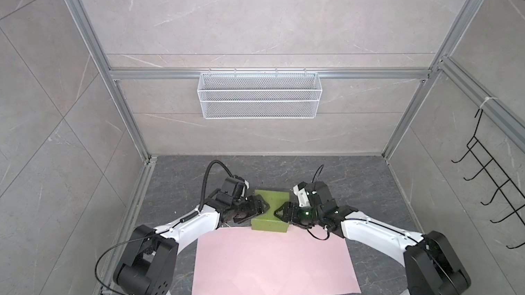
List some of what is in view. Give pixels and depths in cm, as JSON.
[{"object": "white wire mesh basket", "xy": [280, 98], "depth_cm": 95.4}]
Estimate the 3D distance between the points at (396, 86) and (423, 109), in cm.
16.3
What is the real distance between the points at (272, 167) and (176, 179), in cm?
44.4
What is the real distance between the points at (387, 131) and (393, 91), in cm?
21.7
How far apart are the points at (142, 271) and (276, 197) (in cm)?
53.3
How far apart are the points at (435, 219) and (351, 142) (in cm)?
47.1
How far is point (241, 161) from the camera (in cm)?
120.6
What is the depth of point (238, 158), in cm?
121.3
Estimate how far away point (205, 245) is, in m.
0.927
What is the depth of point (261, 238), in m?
0.966
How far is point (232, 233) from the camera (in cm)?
97.6
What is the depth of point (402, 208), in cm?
104.9
